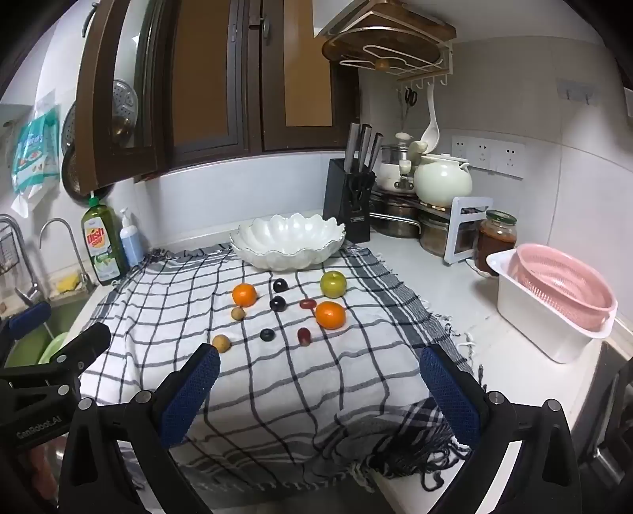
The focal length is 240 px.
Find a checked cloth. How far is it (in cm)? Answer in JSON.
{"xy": [289, 414], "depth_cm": 24.7}
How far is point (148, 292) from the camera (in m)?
0.467
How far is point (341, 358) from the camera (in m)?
0.306
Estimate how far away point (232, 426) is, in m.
0.232
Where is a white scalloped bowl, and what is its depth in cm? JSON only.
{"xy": [280, 243], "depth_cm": 66.5}
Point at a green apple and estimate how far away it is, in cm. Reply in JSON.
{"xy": [332, 282], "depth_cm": 42.2}
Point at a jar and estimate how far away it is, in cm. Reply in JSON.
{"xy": [497, 231], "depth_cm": 44.3}
